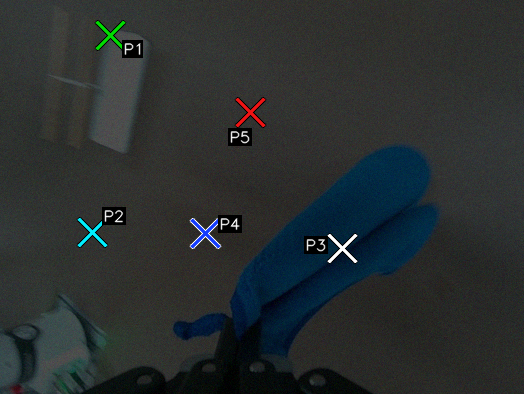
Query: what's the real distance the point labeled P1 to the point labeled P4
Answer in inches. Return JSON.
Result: {"result_in": 18.8}
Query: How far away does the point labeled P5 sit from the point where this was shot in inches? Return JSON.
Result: {"result_in": 25.3}
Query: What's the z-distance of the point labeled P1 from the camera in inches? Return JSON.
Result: {"result_in": 31.3}
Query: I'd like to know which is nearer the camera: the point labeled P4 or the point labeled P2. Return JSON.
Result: {"result": "point labeled P4"}
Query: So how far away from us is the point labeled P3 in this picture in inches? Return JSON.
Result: {"result_in": 7.6}
